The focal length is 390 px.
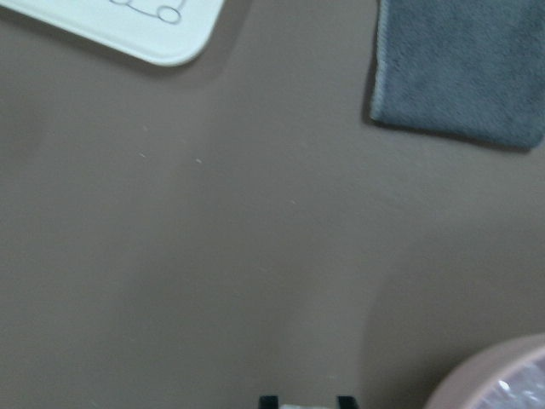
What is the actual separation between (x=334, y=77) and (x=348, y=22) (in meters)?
0.045

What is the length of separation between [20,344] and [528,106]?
40.2 centimetres

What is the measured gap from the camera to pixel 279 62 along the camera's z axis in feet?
0.973

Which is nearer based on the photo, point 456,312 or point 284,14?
point 456,312

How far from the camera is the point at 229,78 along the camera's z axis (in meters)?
0.297

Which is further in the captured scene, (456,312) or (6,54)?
(6,54)

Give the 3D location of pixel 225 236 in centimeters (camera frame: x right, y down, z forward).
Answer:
(-3.5, 2.4, 28.8)

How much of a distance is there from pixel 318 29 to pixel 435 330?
0.236 m

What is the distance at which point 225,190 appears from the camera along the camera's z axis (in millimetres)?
290

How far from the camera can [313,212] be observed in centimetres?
28.7

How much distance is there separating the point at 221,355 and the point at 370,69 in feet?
0.775

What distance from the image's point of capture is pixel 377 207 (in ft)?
0.939

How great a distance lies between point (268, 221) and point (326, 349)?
3.92 inches

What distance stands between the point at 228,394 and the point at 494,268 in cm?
20.9

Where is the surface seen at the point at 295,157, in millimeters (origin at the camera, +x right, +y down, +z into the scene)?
(16, -34, 291)

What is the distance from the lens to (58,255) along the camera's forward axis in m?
0.289

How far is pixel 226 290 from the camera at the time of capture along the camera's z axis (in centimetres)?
28.5

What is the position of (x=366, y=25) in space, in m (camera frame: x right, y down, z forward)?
(0.070, -0.134, 0.297)

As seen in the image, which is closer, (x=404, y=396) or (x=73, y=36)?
(x=404, y=396)

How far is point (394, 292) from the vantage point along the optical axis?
281mm

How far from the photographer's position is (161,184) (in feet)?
0.957
